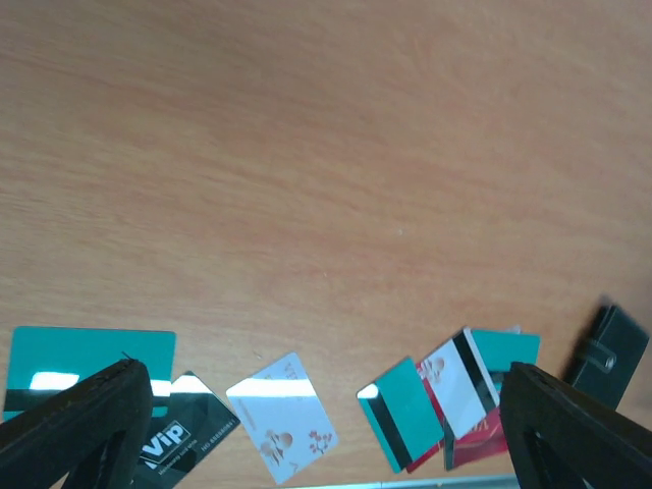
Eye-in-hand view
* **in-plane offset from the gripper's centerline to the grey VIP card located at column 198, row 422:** 8.4 cm to the left and 14.7 cm down
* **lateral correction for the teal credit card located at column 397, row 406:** 5.7 cm to the right
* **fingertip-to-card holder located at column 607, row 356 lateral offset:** 27.1 cm to the right
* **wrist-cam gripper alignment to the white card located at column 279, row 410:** 3.3 cm to the left and 15.7 cm down
